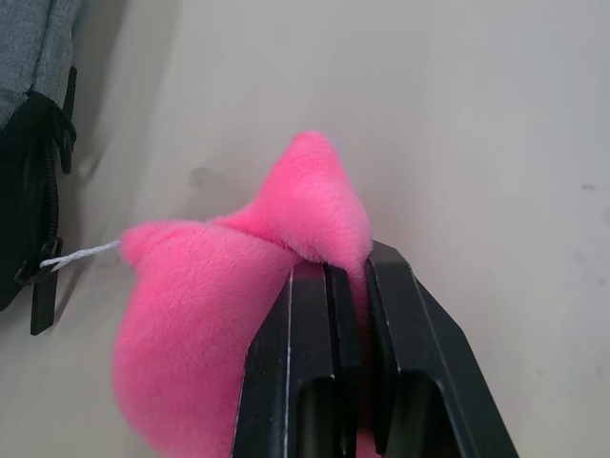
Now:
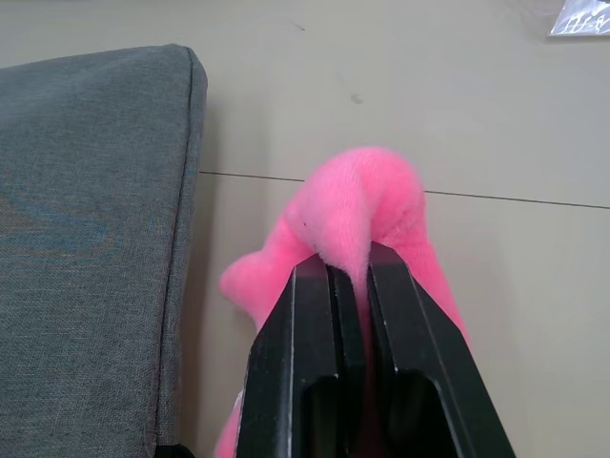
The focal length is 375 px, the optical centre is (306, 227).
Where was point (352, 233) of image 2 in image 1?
moved
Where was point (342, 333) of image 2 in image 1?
on the gripper
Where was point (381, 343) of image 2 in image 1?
on the gripper
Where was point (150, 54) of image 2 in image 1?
out of view
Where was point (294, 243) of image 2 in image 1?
moved
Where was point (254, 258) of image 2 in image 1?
moved
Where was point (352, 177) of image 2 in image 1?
moved
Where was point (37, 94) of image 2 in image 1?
out of view
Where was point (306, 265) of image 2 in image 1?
on the gripper
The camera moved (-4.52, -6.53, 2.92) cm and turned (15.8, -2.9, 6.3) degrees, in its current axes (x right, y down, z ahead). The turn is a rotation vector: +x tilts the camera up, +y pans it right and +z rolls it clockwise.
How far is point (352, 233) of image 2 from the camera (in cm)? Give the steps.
Same point in image 1: it moved, so can't triangulate
Estimated depth ≈ 7.7 cm
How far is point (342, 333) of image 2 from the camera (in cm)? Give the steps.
Same point in image 1: it moves with the camera, so can't triangulate
Estimated depth ≈ 6.3 cm
